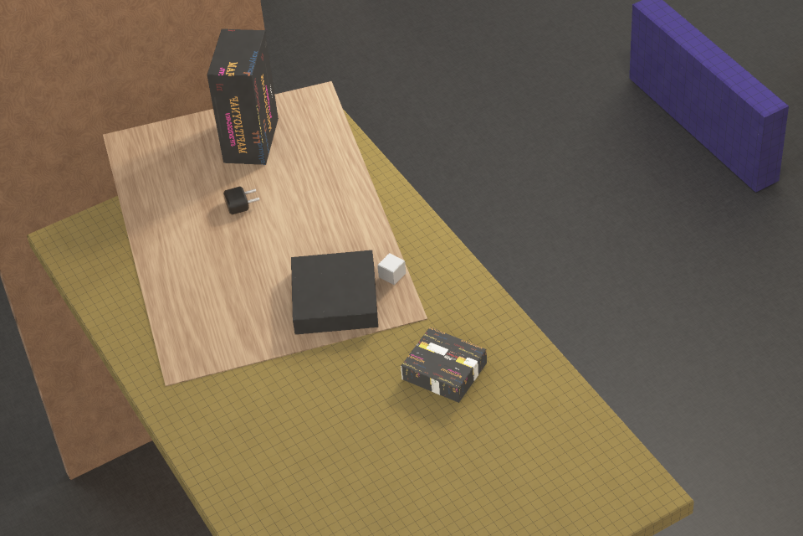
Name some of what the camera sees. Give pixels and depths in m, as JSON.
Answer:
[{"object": "box", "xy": [334, 292], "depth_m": 2.277}]

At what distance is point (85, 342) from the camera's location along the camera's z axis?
3.016 metres

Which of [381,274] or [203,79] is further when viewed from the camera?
[203,79]

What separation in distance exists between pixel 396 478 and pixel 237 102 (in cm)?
62.4

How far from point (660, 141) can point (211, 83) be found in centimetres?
159.4

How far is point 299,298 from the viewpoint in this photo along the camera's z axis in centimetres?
227.4

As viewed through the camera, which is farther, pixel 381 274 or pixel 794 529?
pixel 794 529

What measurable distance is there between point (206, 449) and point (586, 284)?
58.28 inches

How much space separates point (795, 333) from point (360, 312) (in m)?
1.380

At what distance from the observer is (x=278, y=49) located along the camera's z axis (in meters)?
4.058

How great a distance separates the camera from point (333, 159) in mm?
2499

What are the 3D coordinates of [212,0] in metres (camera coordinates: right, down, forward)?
(-0.296, -0.418, 2.693)

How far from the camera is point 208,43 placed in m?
2.744

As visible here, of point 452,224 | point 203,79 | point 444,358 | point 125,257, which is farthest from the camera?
point 452,224

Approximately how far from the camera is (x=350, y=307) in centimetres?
225.6

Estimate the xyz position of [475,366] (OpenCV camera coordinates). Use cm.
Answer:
(9.4, 12.4, 218.2)

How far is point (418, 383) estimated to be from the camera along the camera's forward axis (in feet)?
7.195

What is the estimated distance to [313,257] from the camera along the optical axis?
232.4 centimetres
